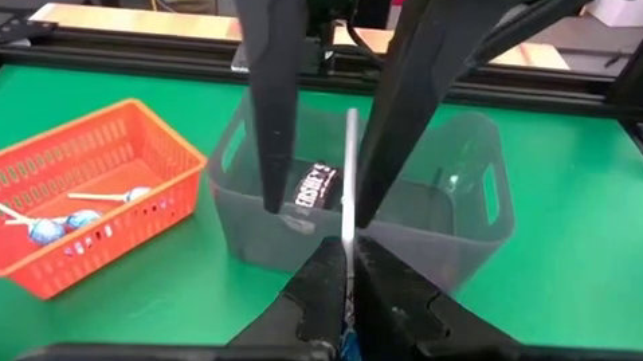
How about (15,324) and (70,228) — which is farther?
(70,228)

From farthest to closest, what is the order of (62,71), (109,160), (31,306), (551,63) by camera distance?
(551,63) > (62,71) > (109,160) > (31,306)

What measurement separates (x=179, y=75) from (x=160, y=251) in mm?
244

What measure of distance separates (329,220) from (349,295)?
17.5 cm

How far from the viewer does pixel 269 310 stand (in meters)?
0.067

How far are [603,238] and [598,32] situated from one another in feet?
8.154

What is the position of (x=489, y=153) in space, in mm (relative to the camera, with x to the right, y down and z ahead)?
(125, -20, 337)

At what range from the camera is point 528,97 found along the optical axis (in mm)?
502

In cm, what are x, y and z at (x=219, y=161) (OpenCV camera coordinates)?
(-7.1, -1.3, 29.6)

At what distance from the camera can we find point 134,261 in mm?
315

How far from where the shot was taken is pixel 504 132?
18.70 inches

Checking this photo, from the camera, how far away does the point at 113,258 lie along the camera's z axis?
30.9 cm

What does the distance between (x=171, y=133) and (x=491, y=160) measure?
9.67 inches

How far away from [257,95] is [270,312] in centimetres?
5.3

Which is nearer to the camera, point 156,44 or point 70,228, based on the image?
point 70,228

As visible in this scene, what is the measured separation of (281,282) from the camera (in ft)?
1.037

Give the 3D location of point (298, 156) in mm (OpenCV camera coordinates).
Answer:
(-23, -22, 407)

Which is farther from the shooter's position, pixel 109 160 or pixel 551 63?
pixel 551 63

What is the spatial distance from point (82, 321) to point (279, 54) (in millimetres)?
266

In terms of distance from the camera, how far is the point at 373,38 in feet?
1.953

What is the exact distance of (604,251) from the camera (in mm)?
370

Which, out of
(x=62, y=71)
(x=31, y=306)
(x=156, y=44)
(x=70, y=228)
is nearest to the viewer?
(x=31, y=306)

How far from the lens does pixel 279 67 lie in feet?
0.322
